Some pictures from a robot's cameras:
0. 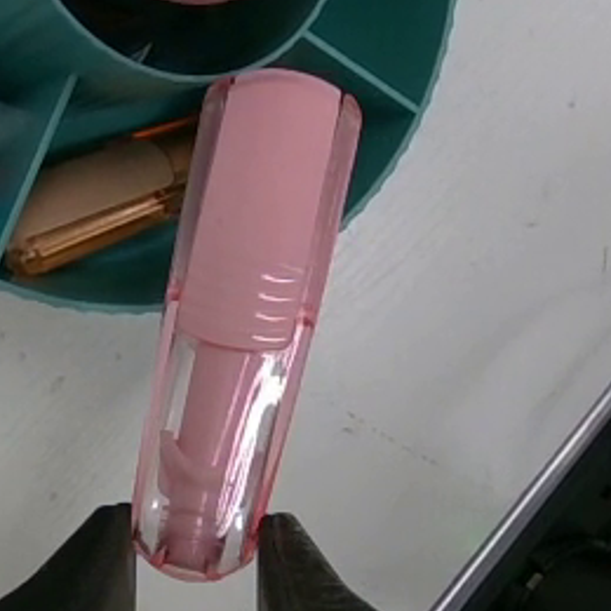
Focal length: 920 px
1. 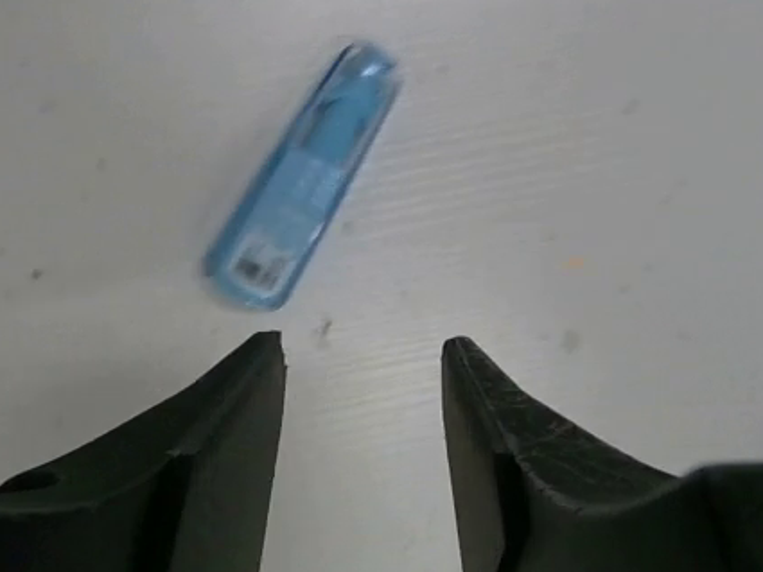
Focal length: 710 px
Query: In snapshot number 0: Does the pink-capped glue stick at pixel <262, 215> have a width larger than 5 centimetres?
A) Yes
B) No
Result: B
